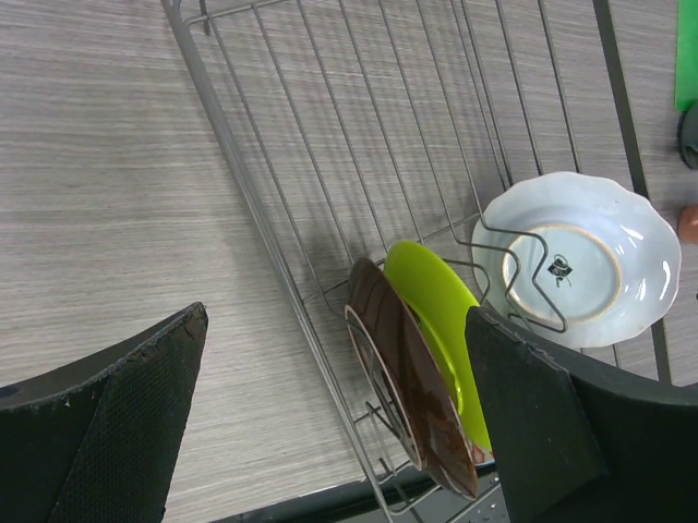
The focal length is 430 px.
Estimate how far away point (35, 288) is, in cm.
25.6
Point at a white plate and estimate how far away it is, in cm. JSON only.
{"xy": [612, 264], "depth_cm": 29.3}
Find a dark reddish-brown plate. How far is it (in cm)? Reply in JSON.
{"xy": [400, 369], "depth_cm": 22.2}
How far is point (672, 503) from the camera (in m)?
0.063
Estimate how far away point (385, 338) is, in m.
0.235
